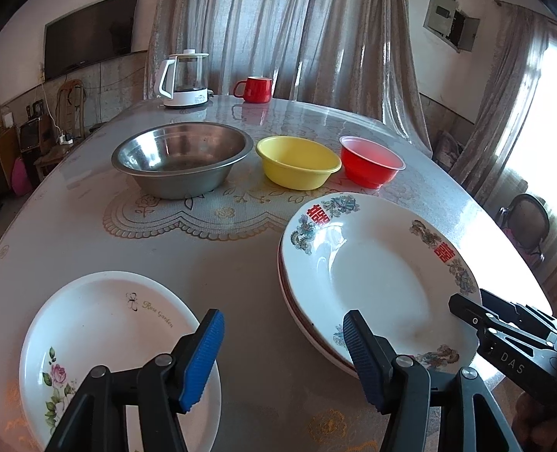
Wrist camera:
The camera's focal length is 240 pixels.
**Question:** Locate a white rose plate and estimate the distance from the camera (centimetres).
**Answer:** 103,341, 11.7 cm

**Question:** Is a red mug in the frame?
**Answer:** yep

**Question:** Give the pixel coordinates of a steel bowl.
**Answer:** 184,163

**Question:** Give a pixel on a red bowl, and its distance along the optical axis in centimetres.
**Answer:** 371,166, 31.6 cm

